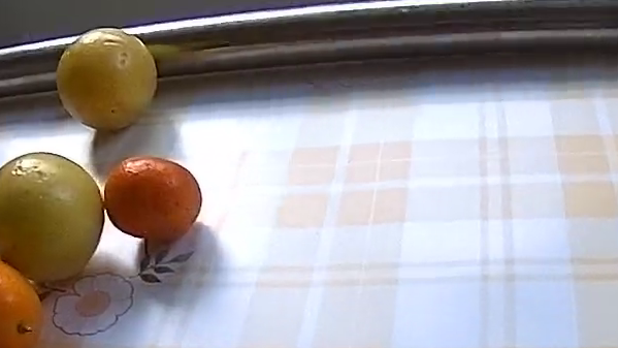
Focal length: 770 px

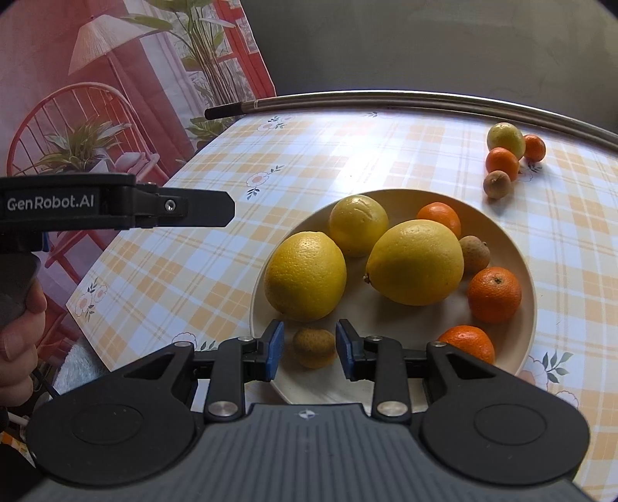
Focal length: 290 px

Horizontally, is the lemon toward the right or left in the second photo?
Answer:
Right.
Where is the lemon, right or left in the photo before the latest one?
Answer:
Left.
